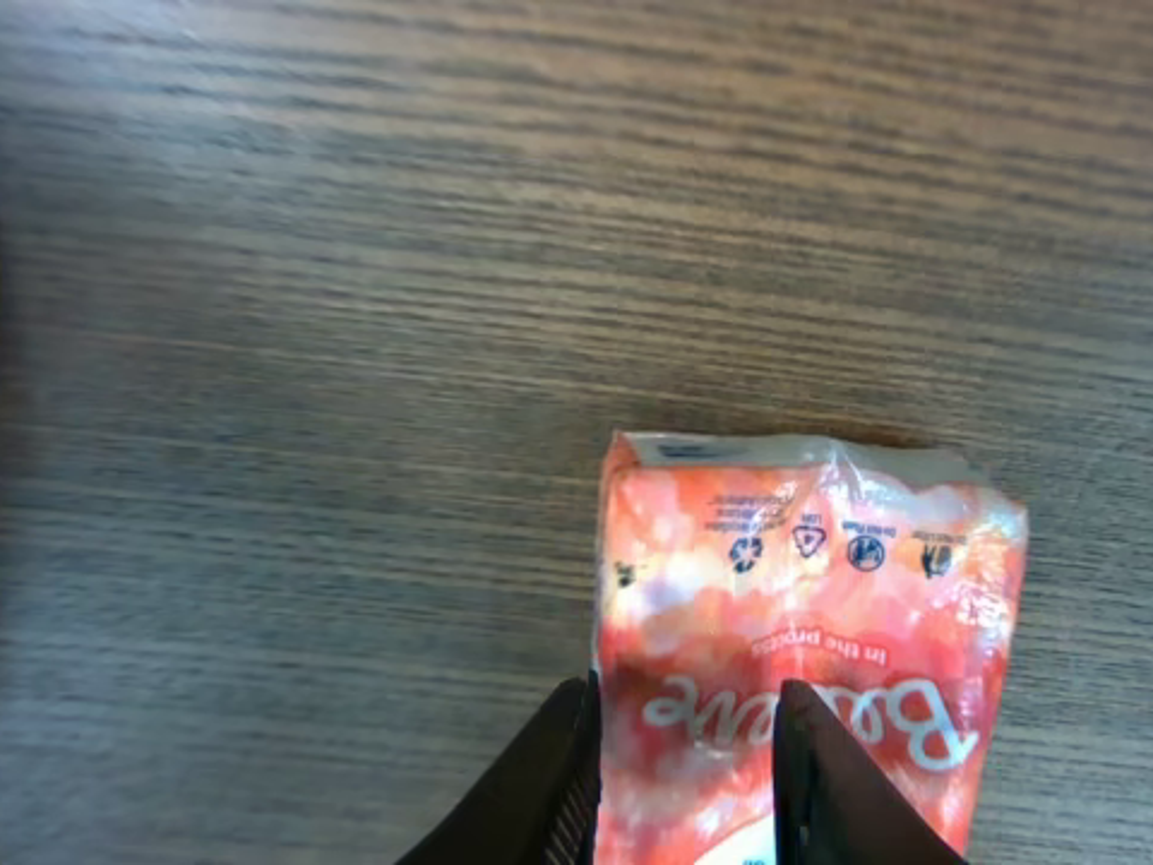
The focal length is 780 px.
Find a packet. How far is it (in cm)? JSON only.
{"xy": [815, 556], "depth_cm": 9.7}
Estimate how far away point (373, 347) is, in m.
0.114
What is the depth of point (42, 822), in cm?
12.9
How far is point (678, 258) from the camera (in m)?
0.113
